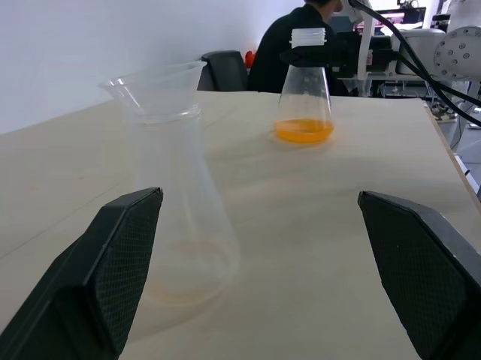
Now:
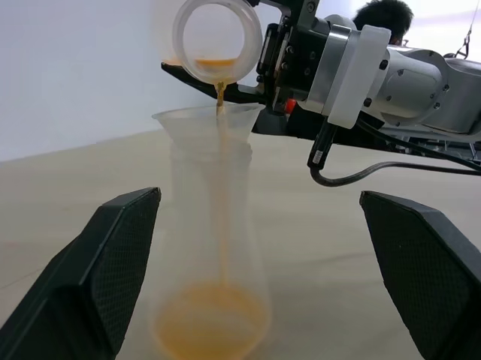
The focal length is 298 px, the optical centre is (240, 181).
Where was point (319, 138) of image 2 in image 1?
moved
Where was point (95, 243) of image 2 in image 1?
on the gripper
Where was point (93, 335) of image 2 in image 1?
on the gripper
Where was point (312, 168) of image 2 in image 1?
moved
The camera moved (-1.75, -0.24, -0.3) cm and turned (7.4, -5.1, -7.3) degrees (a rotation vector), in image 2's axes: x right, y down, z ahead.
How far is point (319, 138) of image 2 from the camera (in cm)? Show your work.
In image 1: it moved, so can't triangulate
Depth by eye ~ 19.7 cm
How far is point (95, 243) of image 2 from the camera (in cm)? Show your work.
In image 1: it moves with the camera, so can't triangulate
Depth by eye ~ 6.2 cm
